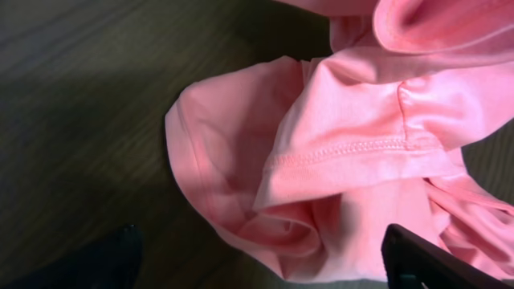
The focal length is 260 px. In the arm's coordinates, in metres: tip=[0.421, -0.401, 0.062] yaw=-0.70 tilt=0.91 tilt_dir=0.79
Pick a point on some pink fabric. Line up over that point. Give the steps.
Pink fabric: at (315, 144)
Spot straight below the gripper: (246, 248)
Gap right in the picture ≈ 0.027 m
Gap up in the picture ≈ 0.041 m
Picture right, in the arm's axes = (cos(yaw), sin(yaw)) = (cos(-0.70), sin(-0.70)) = (0.765, -0.644)
Picture up, in the arm's axes = (-sin(yaw), cos(yaw)) = (0.644, 0.765)
Move = gap right · picture right + gap up · picture up = 0.027 · (0.765, -0.644) + 0.041 · (0.644, 0.765) = (0.047, 0.014) m
New position = tip + move = (0.421, -0.401) + (0.047, 0.014) = (0.468, -0.387) m
Distance to move = √(0.047² + 0.014²) = 0.049 m
Lined up to begin with (within 0.02 m)? 0.049 ≥ 0.02, so no
